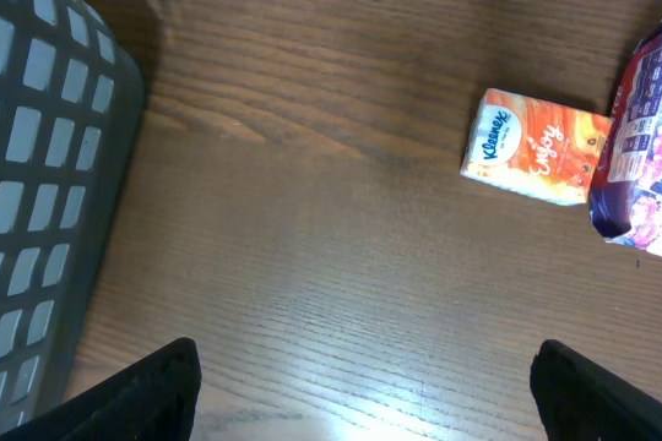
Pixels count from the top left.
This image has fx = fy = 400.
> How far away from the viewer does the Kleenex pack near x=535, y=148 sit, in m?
Around 0.230 m.
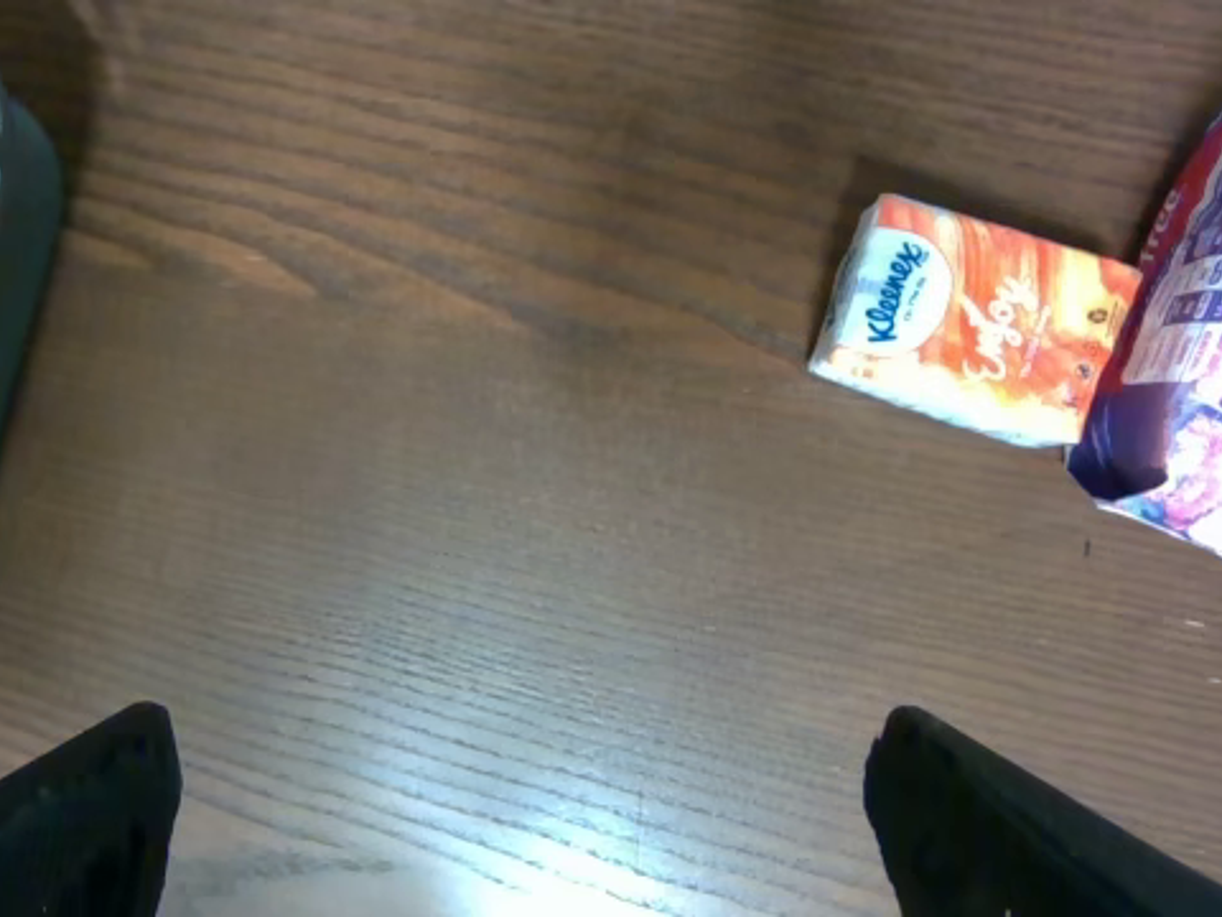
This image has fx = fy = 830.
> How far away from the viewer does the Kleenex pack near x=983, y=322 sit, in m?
Around 0.229 m.
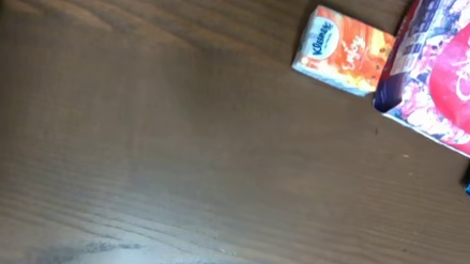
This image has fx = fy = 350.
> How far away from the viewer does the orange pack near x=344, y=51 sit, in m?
Around 0.293 m.
